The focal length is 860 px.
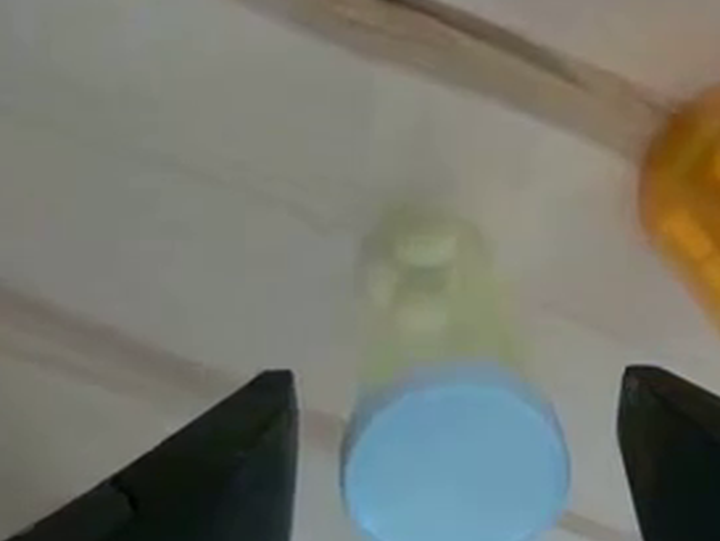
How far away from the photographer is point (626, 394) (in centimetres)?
10.4

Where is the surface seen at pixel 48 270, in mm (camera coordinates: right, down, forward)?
(-57, 0, 158)

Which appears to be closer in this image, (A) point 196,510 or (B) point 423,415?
(A) point 196,510

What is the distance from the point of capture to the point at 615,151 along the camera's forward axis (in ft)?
0.483

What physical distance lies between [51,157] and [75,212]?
0.011 m

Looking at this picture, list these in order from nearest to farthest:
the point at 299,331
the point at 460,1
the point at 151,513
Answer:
the point at 151,513 < the point at 460,1 < the point at 299,331

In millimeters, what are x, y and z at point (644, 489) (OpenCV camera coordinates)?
(33, 25, 97)

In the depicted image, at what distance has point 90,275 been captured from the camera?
0.158 metres

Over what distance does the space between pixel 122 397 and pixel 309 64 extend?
74mm

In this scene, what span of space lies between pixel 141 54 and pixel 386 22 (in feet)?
0.135

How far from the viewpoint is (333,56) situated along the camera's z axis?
0.142 metres

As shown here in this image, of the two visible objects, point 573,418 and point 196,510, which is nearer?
point 196,510

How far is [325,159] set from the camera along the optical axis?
5.86 inches

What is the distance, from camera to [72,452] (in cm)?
17.3

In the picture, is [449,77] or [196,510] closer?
[196,510]

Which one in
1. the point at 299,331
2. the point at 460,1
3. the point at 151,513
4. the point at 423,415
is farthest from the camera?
the point at 299,331

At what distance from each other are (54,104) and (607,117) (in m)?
0.095

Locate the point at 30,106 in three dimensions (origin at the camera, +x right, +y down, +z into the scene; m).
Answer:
(-0.056, -0.028, 0.147)

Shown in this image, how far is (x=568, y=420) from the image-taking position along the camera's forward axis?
0.548ft

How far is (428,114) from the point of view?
0.145 m

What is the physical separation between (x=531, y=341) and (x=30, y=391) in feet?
0.319

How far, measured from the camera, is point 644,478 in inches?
3.81

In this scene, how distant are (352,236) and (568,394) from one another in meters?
0.053
